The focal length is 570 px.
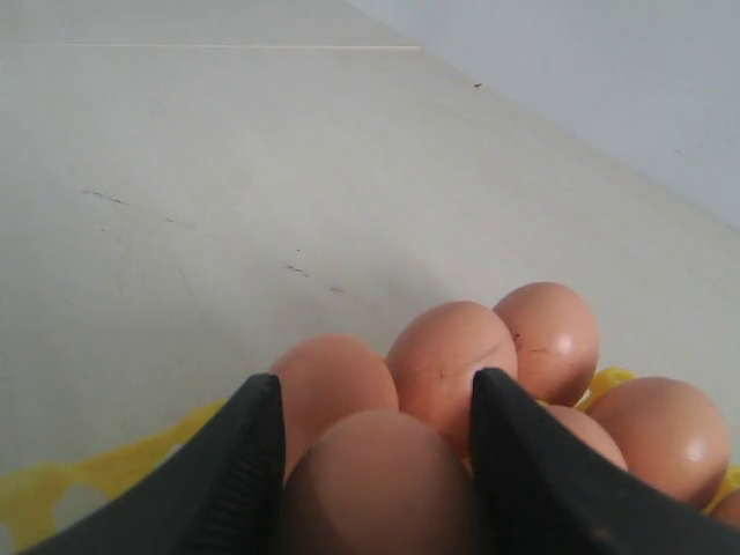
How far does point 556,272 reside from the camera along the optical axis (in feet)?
1.161

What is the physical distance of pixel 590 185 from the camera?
0.468 meters

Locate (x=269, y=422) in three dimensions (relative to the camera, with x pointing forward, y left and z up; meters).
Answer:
(0.099, 0.017, -0.029)

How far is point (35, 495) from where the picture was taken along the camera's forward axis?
0.155 meters

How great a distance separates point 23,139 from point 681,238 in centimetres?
45.3

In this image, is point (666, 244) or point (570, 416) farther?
point (666, 244)

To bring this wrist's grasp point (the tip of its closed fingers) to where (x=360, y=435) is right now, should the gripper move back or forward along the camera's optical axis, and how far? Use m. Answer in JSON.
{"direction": "back", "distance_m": 0.023}

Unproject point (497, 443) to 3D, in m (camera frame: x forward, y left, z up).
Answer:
(0.088, -0.020, -0.029)

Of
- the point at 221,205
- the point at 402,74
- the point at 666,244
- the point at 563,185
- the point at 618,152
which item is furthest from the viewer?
the point at 402,74

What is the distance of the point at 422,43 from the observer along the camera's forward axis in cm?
70.0

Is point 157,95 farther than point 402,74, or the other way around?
point 402,74

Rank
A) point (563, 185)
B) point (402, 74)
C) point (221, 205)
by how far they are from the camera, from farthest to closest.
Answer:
1. point (402, 74)
2. point (563, 185)
3. point (221, 205)

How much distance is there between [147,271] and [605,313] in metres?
0.250

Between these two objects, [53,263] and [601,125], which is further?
[601,125]

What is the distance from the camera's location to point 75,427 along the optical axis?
209 mm

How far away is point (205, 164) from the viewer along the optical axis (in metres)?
0.381

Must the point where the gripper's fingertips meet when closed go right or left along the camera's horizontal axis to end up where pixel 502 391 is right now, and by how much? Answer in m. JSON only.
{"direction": "right", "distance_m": 0.021}

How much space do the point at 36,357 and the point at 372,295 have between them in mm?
154

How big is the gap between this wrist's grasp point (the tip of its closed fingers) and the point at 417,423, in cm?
2.1

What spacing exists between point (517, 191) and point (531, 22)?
228 millimetres

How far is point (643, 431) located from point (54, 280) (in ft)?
0.823

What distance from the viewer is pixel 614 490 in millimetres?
67

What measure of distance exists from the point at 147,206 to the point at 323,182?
0.117 metres

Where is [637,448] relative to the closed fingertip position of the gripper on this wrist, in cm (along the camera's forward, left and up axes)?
(5.0, -7.8, -2.4)

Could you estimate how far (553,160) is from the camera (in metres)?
0.496

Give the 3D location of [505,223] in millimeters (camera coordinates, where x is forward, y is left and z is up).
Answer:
(392, -95, 21)

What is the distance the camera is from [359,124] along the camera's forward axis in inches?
19.10
